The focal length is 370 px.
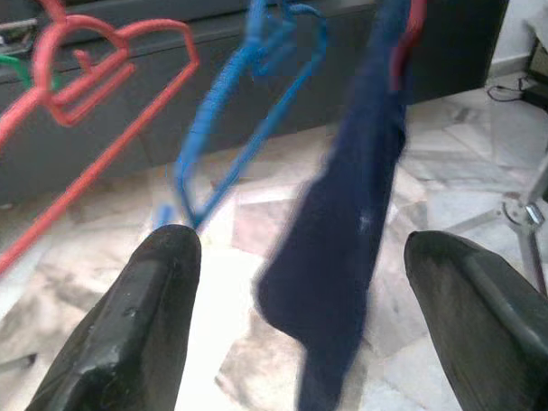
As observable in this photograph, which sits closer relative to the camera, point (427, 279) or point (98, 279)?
point (427, 279)

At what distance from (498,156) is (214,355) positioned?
1105mm

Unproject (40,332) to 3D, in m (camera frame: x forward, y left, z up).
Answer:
(0.900, 0.577, -0.314)

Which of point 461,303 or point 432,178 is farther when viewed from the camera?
point 432,178

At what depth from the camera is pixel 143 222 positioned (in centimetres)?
117.1

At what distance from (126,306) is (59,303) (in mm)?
1074

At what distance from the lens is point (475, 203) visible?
1.080 m

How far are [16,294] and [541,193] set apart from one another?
4.054 feet

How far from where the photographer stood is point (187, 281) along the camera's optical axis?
0.269ft

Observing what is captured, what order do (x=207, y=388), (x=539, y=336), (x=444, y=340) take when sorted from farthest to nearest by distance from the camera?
(x=207, y=388) > (x=444, y=340) > (x=539, y=336)

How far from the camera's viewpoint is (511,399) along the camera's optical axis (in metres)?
0.063

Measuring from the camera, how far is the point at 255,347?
81.7 cm

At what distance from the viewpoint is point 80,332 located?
6.1 centimetres

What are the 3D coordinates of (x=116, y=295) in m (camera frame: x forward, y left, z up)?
(0.065, 0.028, -0.016)

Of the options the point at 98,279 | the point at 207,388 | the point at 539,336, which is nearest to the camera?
the point at 539,336

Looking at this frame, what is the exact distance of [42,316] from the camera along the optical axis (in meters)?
0.934

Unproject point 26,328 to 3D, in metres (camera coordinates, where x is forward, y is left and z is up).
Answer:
(0.913, 0.619, -0.308)

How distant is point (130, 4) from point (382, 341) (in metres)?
0.977

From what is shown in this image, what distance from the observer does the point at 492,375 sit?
67mm

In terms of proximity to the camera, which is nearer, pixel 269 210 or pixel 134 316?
pixel 134 316

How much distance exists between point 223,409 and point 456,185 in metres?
0.922

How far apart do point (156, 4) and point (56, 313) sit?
817 millimetres

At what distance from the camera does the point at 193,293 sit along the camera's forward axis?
91 millimetres
